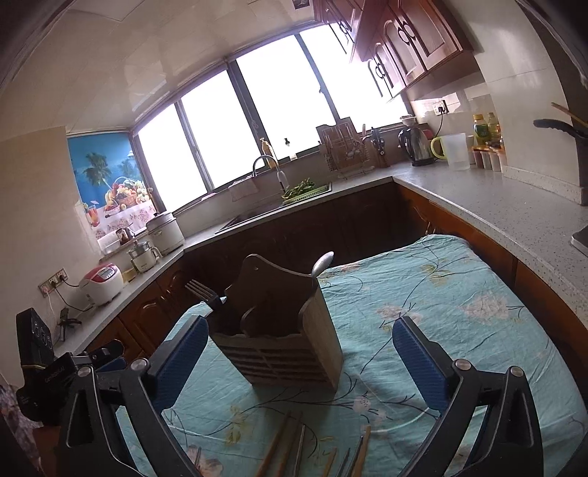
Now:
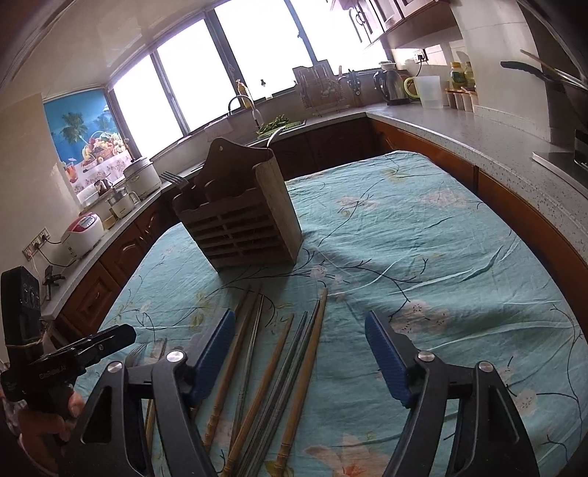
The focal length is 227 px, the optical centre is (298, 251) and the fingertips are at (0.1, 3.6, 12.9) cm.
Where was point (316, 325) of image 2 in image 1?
[359, 462]
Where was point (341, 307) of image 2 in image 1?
[384, 445]
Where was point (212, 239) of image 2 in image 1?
[248, 363]
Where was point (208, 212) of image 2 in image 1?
[246, 343]
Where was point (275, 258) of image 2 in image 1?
[316, 385]
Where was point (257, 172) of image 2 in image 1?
[303, 319]
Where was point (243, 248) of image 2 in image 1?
[283, 375]
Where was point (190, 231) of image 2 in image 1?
[223, 350]
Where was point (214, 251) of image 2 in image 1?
[250, 371]
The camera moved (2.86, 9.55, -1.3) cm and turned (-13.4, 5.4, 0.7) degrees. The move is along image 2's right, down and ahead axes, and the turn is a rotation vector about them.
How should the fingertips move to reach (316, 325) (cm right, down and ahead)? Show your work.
In image 1: (359, 462)
Lens distortion: too large to triangulate
Estimated depth ≈ 20.1 cm
Right of the camera ≈ 1.7 cm
Down from the camera ≈ 6.9 cm
Offset = (right, down, depth) − fingertips = (1.7, 6.9, 20.1) − (0.1, 3.6, 12.9) = (1.6, 3.3, 7.2) cm
Between the fingers? no
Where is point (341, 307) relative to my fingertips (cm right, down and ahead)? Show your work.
In image 1: (384, 445)
Lens distortion: too large to triangulate
Estimated depth ≈ 20.7 cm
Right of the camera ≈ 4.1 cm
Down from the camera ≈ 5.3 cm
Offset = (right, down, depth) − fingertips = (4.1, 5.3, 20.7) − (0.1, 3.6, 12.9) = (4.0, 1.7, 7.8) cm
Between the fingers? no
